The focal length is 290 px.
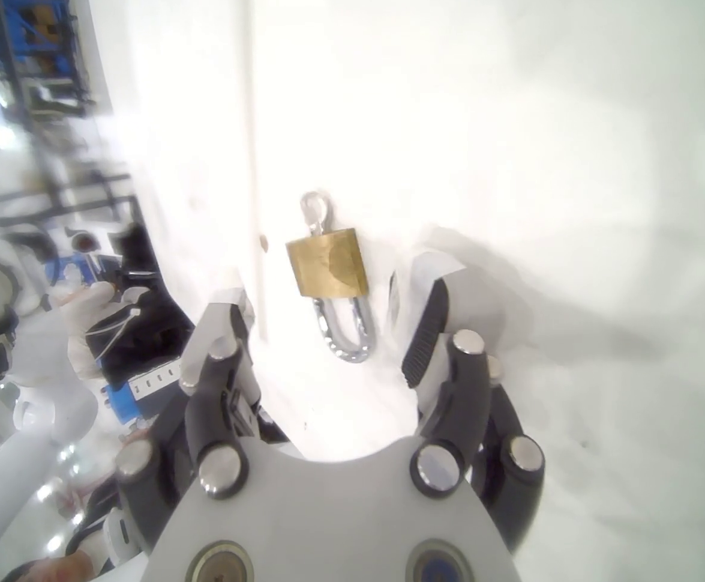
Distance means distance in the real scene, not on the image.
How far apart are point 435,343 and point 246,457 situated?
0.057 metres

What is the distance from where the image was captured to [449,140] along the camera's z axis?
90mm

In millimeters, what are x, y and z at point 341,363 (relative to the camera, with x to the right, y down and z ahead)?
(-7, 47, 190)

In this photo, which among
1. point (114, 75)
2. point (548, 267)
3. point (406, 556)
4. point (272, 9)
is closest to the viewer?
point (406, 556)

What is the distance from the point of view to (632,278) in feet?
0.239

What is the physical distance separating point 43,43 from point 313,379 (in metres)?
5.597

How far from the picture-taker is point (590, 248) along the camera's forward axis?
0.252ft

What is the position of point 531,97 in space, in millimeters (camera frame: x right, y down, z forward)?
(47, -50, 72)

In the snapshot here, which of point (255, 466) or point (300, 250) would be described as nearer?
point (255, 466)

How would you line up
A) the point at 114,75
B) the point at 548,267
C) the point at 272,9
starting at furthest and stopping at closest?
the point at 114,75
the point at 272,9
the point at 548,267

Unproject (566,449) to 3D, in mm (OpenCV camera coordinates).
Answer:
(76, 56, 104)

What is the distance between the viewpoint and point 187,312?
49.2 centimetres

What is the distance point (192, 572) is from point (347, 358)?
12.6 cm

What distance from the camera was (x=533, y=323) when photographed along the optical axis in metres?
0.095

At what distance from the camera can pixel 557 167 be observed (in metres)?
0.074

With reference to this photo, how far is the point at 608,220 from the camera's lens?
0.235 feet

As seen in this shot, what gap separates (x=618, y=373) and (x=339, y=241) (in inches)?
4.23

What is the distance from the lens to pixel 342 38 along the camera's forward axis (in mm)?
100

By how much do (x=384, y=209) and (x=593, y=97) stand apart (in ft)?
0.235

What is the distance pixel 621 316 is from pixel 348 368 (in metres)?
0.139

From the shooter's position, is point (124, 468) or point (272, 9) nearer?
point (124, 468)

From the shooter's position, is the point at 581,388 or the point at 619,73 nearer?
the point at 619,73

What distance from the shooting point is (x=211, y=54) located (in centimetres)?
16.0
